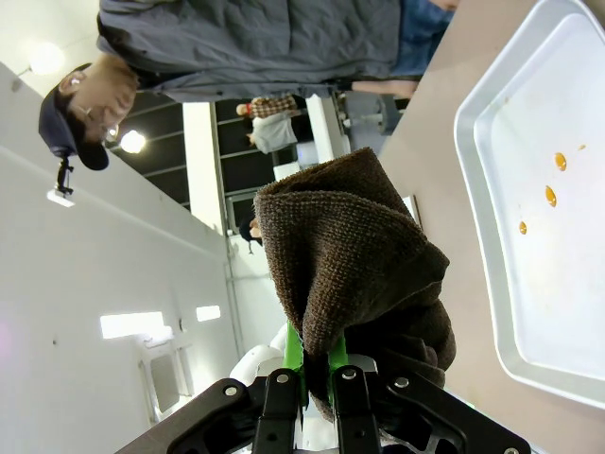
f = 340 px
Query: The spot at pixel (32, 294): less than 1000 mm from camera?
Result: no
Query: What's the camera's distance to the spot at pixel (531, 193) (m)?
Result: Close to 0.324 m.
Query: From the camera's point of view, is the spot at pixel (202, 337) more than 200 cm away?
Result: yes
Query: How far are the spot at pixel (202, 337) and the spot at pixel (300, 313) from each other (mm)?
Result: Around 4289 mm, point to point.
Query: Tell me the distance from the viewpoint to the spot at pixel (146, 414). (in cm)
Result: Around 231.9 cm.
